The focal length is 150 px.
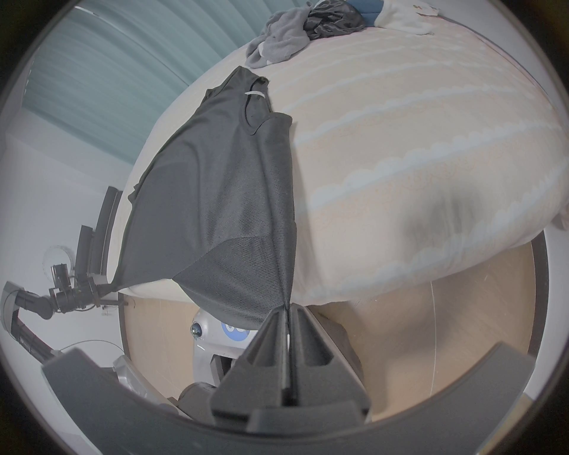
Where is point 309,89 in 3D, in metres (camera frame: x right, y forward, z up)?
(0.038, 0.174, 0.200)

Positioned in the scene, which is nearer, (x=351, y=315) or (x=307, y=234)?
(x=307, y=234)

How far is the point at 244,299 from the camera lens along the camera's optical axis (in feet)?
0.425

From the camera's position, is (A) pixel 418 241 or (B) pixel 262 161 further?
(B) pixel 262 161

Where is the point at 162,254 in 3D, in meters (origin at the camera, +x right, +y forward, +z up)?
(-0.202, 0.213, -0.044)

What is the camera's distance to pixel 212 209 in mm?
173

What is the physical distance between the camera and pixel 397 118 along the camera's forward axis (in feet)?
0.359

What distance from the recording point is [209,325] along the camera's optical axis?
13.35 inches

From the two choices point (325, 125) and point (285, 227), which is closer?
point (285, 227)

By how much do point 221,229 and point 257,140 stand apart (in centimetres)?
11.0

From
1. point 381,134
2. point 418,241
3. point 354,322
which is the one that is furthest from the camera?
point 354,322

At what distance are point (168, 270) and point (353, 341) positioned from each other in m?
0.542

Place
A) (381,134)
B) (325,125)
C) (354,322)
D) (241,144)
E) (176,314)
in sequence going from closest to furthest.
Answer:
(381,134)
(325,125)
(241,144)
(354,322)
(176,314)

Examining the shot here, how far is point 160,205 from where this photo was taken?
0.259 metres

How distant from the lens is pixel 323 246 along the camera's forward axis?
0.117 metres

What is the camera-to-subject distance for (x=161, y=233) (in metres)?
0.230

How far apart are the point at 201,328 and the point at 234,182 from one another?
1.375 feet

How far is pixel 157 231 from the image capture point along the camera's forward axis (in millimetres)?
239

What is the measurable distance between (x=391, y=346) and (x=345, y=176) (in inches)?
22.43

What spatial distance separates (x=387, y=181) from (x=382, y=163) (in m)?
0.018

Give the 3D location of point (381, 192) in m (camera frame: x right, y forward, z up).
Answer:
(0.076, 0.105, 0.027)

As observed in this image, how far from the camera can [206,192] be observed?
0.615ft

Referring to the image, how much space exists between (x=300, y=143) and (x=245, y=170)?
0.067 metres
